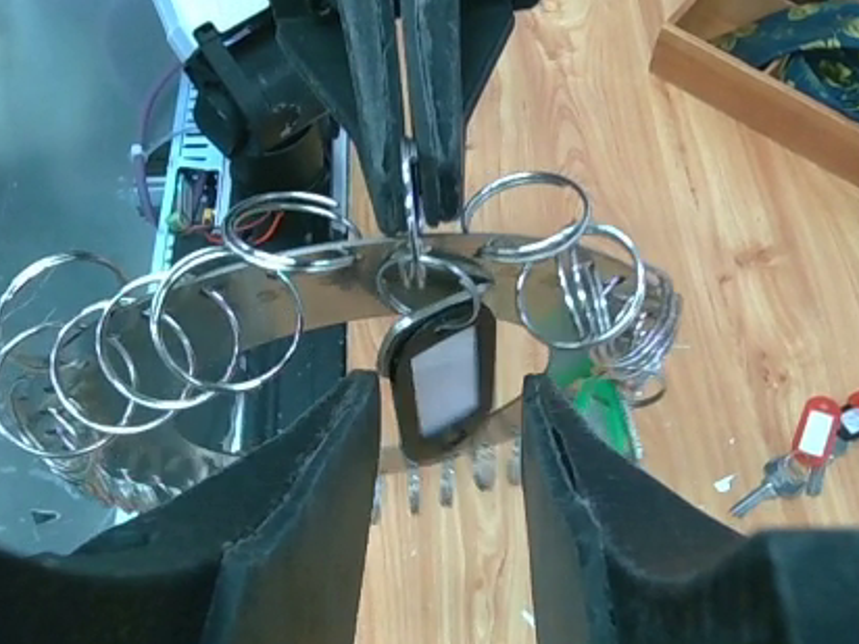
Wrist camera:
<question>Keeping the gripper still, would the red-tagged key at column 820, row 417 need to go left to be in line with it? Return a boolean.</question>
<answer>True</answer>
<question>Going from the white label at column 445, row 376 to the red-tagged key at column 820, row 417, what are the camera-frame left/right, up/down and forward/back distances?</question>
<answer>Right: 21.8 cm, down: 6.7 cm and forward: 36.3 cm</answer>
